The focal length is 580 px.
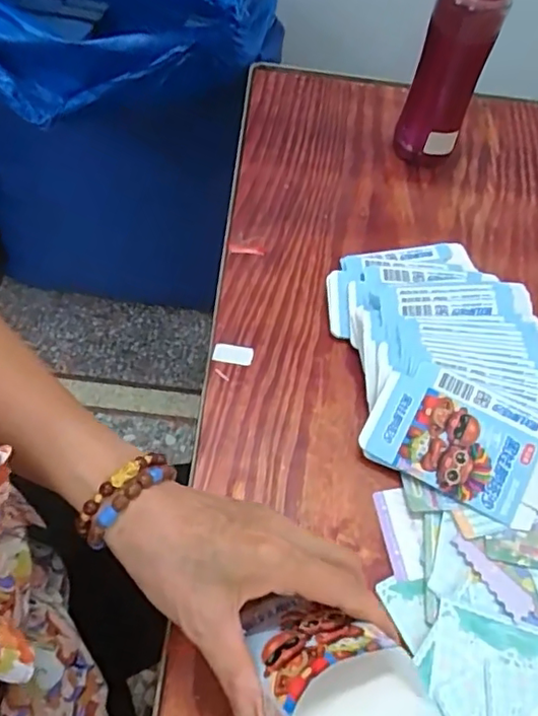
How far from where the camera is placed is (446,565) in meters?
0.40

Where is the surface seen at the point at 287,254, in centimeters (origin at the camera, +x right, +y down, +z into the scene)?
(1.9, -10.2, 55.3)

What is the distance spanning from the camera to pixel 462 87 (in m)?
0.55

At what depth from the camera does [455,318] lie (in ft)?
1.55

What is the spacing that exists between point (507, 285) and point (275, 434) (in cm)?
23.5

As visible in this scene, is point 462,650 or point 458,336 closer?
point 462,650

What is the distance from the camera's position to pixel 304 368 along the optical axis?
0.49 m

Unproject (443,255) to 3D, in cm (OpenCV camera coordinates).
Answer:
(17.3, -10.3, 56.0)

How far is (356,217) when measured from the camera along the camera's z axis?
0.59 meters

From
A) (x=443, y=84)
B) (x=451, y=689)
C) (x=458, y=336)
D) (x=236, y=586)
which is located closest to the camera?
(x=236, y=586)

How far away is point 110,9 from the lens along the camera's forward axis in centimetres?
83.7

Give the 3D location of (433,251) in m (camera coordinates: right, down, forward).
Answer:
(0.164, -0.107, 0.562)

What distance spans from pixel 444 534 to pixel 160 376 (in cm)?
88.0

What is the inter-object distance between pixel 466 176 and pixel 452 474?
14.43 inches

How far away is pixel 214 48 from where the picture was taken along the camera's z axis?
2.267 ft

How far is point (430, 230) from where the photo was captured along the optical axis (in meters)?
0.58

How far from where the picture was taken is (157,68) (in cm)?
69.4

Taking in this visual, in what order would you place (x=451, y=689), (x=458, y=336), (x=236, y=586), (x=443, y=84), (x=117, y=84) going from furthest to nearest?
(x=117, y=84), (x=443, y=84), (x=458, y=336), (x=451, y=689), (x=236, y=586)

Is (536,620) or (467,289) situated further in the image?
(467,289)

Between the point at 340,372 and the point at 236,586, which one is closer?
the point at 236,586

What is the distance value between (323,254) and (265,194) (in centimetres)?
10.3

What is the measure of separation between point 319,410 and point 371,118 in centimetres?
43.5

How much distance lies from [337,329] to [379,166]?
249mm
